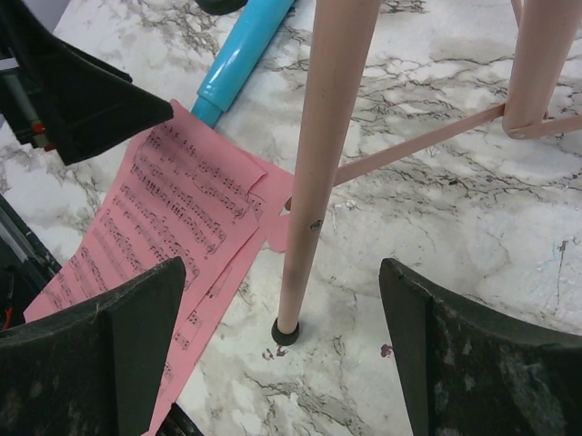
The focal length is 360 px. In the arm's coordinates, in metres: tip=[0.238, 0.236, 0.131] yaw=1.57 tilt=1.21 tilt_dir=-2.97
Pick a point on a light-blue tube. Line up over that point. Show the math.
Light-blue tube: at (261, 17)
Spot straight below the gripper: (294, 271)
Error right in the picture ≈ -0.060 m
Error up in the picture ≈ 0.241 m
Picture right, in the arm's axes = (cos(yaw), sin(yaw)) = (cos(1.57), sin(1.57)) = (0.001, 1.000)
Picture up, in the arm's axes = (-sin(yaw), cos(yaw)) = (-1.000, 0.001)
Move = error right × picture right + error up × picture up = -0.060 × (0.001, 1.000) + 0.241 × (-1.000, 0.001) = (-0.241, -0.060) m
Target = tip + move = (0.238, 0.236) + (-0.241, -0.060) = (-0.003, 0.176) m
Length of the move = √((-0.241)² + (-0.060)²) = 0.248 m
Lined up before the move (within 0.02 m)? 0.248 ≥ 0.02, so no
